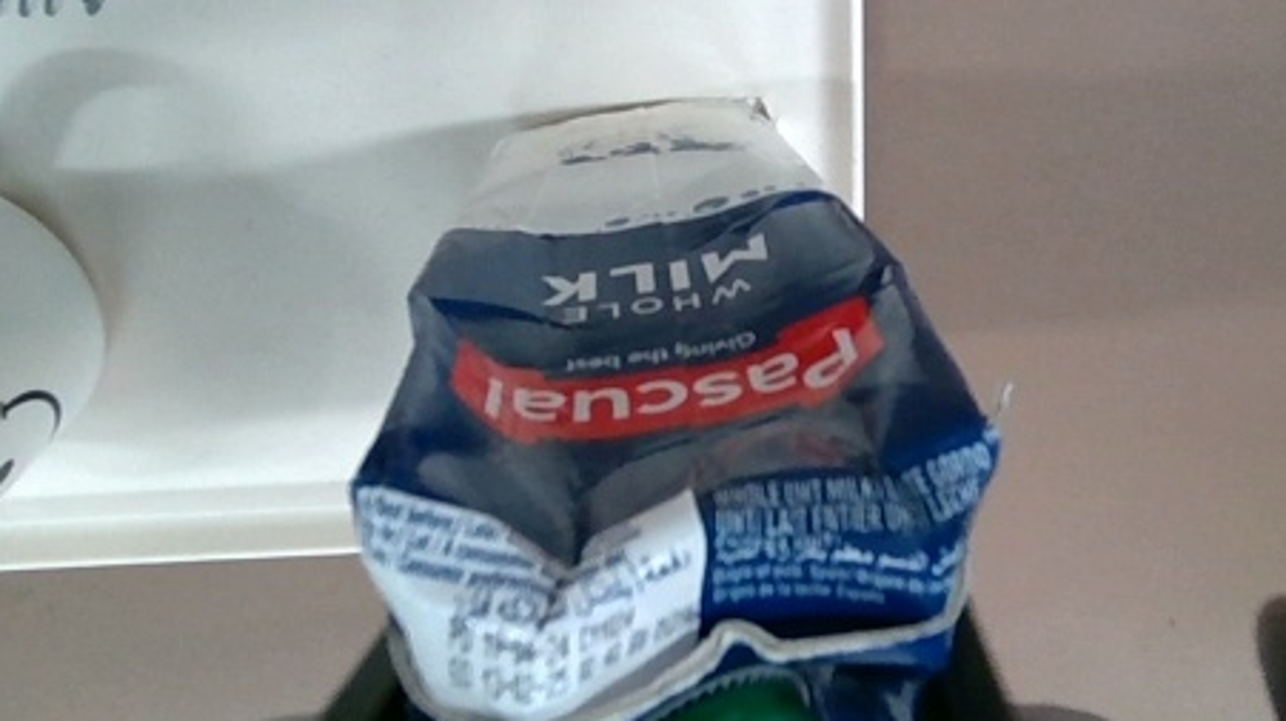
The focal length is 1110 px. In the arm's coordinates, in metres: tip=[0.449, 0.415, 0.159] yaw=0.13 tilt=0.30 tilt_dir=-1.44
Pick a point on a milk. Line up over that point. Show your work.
Milk: at (677, 485)
Going straight down, the gripper lands at: (712, 219)
Offset right in the picture ≈ 0.002 m
Offset up in the picture ≈ 0.046 m (as if seen from straight overhead; perspective puts the point's pixel below the landing spot)
Picture right, in the arm's axes = (cos(yaw), sin(yaw)) = (cos(0.13), sin(0.13)) = (0.992, 0.130)
Picture up, in the arm's axes = (-sin(yaw), cos(yaw)) = (-0.130, 0.992)
Move = offset right × picture right + offset up × picture up = 0.002 × (0.992, 0.130) + 0.046 × (-0.130, 0.992) = (-0.004, 0.046) m
New position = tip + move = (0.449, 0.415) + (-0.004, 0.046) = (0.445, 0.461) m
Distance to move = √((-0.004)² + 0.046²) = 0.046 m
Already lined up (within 0.02 m)? 0.046 ≥ 0.02, so no
